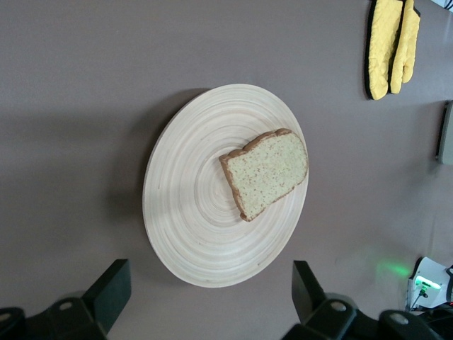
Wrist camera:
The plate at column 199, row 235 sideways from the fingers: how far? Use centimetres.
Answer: left 3.3 cm
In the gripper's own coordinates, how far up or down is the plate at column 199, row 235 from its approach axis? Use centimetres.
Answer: down 5.0 cm
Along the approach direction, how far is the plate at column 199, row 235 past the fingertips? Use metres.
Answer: ~0.233 m
